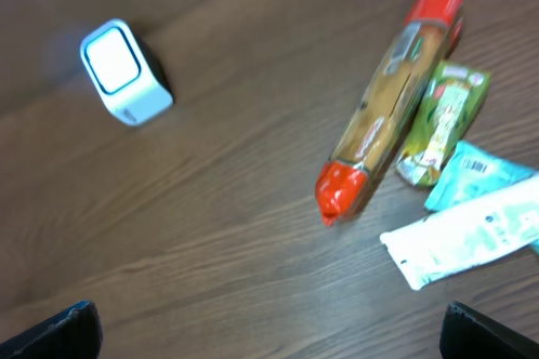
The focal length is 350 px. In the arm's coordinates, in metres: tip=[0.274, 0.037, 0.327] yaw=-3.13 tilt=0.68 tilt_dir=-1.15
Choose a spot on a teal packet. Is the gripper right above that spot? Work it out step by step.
Teal packet: pixel (468, 181)
Spot straight below the gripper: (358, 275)
Offset right in the image: about 0.119 m
Offset up in the image: about 0.101 m
Image right, in the arm's axes = (cos(yaw), sin(yaw)) = (cos(-3.13), sin(-3.13)) = (-1.000, -0.012)
Image up, in the arm's axes = (-sin(yaw), cos(yaw)) = (0.012, -1.000)
Move = offset right * image right + offset up * image up = 0.119 * (-1.000, -0.012) + 0.101 * (0.012, -1.000) = (-0.118, -0.102) m
Target = tip + move = (0.274, 0.037) + (-0.118, -0.102) = (0.156, -0.065) m
Length of the move = sqrt((-0.118)^2 + (-0.102)^2) = 0.156 m
Lined up (within 0.02 m)? 0.156 >= 0.02, so no
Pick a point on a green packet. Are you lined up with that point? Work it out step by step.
Green packet: pixel (449, 117)
Spot straight below the gripper: (358, 275)
Offset right in the image: about 0.102 m
Offset up in the image: about 0.164 m
Image right, in the arm's axes = (cos(yaw), sin(yaw)) = (cos(-3.13), sin(-3.13)) = (-1.000, -0.012)
Image up, in the arm's axes = (-sin(yaw), cos(yaw)) = (0.012, -1.000)
Move = offset right * image right + offset up * image up = 0.102 * (-1.000, -0.012) + 0.164 * (0.012, -1.000) = (-0.100, -0.165) m
Target = tip + move = (0.274, 0.037) + (-0.100, -0.165) = (0.174, -0.128) m
Length of the move = sqrt((-0.100)^2 + (-0.165)^2) = 0.193 m
Lined up (within 0.02 m)? 0.193 >= 0.02, so no
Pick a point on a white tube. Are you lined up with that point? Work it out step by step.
White tube: pixel (499, 221)
Spot straight below the gripper: (358, 275)
Offset right in the image: about 0.139 m
Offset up in the image: about 0.055 m
Image right, in the arm's axes = (cos(yaw), sin(yaw)) = (cos(-3.13), sin(-3.13)) = (-1.000, -0.012)
Image up, in the arm's axes = (-sin(yaw), cos(yaw)) = (0.012, -1.000)
Move = offset right * image right + offset up * image up = 0.139 * (-1.000, -0.012) + 0.055 * (0.012, -1.000) = (-0.138, -0.057) m
Target = tip + move = (0.274, 0.037) + (-0.138, -0.057) = (0.136, -0.020) m
Length of the move = sqrt((-0.138)^2 + (-0.057)^2) = 0.149 m
Lined up (within 0.02 m)? 0.149 >= 0.02, so no
